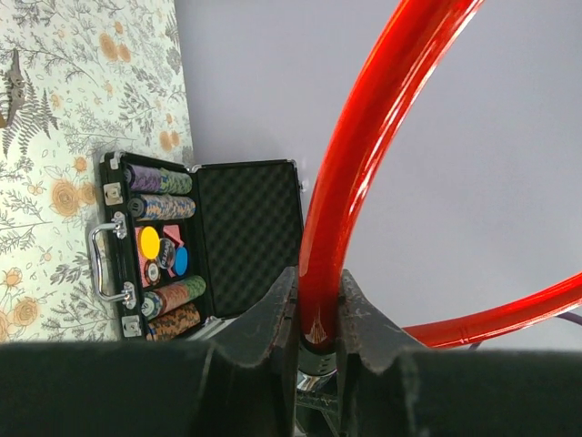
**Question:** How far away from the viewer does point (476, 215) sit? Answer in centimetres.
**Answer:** 76.9

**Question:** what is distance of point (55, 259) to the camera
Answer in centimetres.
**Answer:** 47.1

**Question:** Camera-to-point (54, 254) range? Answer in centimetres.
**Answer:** 47.2

